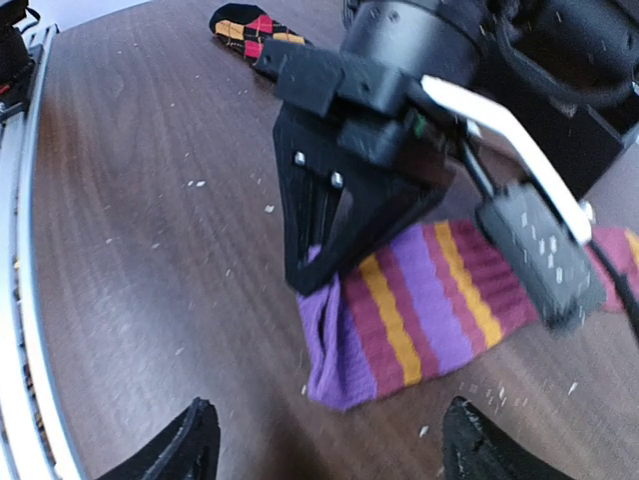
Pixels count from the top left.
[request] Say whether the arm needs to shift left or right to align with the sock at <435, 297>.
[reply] right
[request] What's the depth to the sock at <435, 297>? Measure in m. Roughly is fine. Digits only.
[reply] 0.17
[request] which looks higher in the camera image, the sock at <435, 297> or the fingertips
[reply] the sock at <435, 297>
